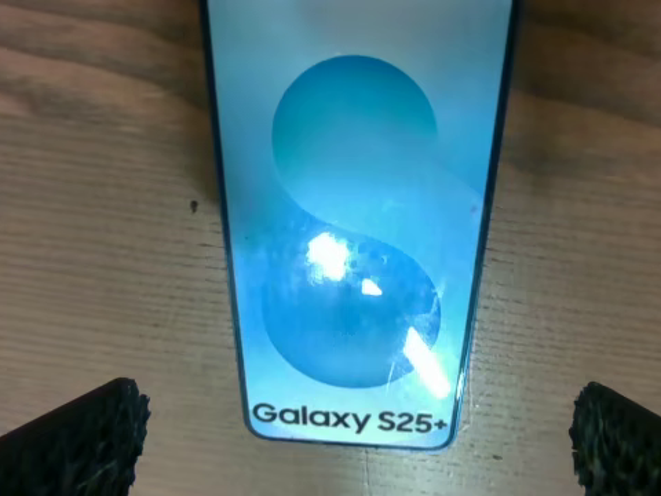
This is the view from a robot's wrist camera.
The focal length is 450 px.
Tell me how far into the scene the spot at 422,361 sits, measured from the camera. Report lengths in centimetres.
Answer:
14.2
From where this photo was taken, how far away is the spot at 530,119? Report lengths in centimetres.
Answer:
11.7
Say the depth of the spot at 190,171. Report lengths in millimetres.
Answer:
133
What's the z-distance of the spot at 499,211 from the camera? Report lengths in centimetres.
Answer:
12.8
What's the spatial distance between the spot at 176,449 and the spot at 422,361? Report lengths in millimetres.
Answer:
108
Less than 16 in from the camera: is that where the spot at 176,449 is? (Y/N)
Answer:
Y
